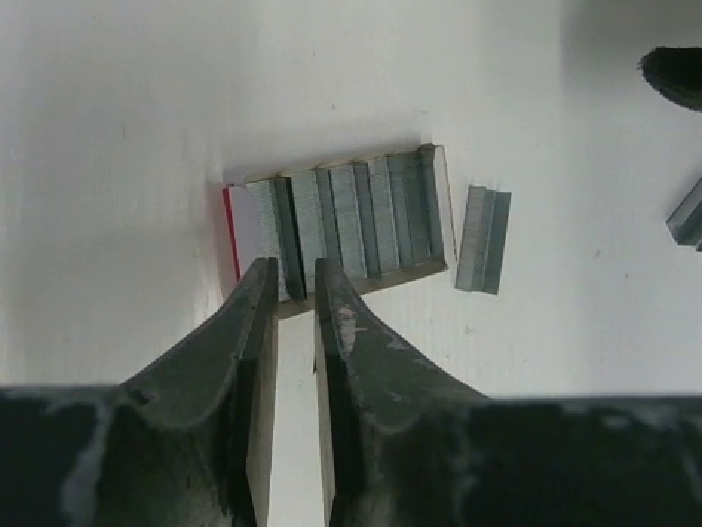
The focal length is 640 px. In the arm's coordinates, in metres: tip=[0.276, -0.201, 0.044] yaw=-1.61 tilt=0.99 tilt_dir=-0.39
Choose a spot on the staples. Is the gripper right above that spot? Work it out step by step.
Staples: pixel (362, 214)
Spot straight below the gripper: (239, 260)
Gap right in the image ~ 0.040 m
Gap up in the image ~ 0.013 m
Image right, in the arm's axes = (cos(yaw), sin(yaw)) = (cos(-1.61), sin(-1.61)) = (-0.039, -0.999)
Image up, in the arm's axes = (-sin(yaw), cos(yaw)) = (0.999, -0.039)
Move = gap right * image right + gap up * image up = 0.040 * (-0.039, -0.999) + 0.013 * (0.999, -0.039) = (0.011, -0.040) m
Goal = tip + move = (0.276, -0.201) + (0.011, -0.040) = (0.287, -0.241) m
Length of the move = sqrt(0.011**2 + (-0.040)**2) = 0.041 m
Lined up (within 0.02 m)? 0.041 >= 0.02, so no
